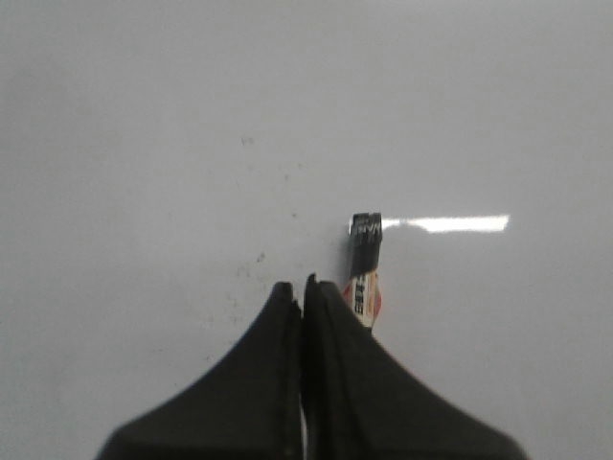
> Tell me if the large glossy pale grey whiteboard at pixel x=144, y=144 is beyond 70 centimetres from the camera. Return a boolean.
false
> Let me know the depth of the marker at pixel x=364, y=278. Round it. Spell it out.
thirty-three centimetres
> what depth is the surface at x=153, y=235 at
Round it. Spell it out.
thirty-six centimetres
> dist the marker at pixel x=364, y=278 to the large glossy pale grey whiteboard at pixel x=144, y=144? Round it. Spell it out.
twenty centimetres
